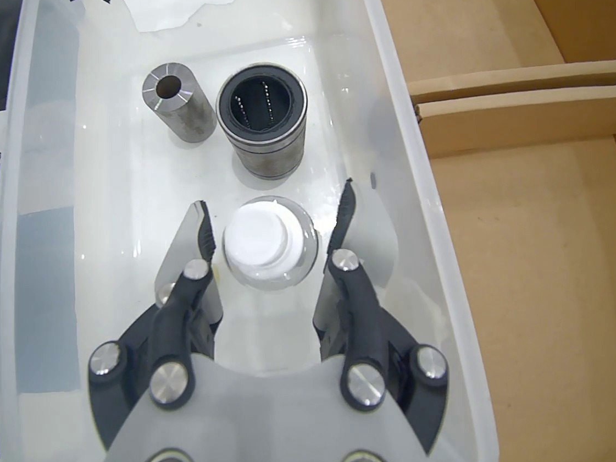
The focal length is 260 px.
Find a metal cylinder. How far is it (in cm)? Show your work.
Location: (172, 92)
Endpoints: (163, 121), (199, 85)
Span in the image = √((199 − 163)² + (121 − 85)²) = 51 px
Actual span ≈ 3.5 cm
Depth = focal length × actual span ÷ span in the image = 260 × 3.5 ÷ 51 = 17.8 cm
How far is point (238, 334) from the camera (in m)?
0.191
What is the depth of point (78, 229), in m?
0.211
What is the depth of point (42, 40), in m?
0.145
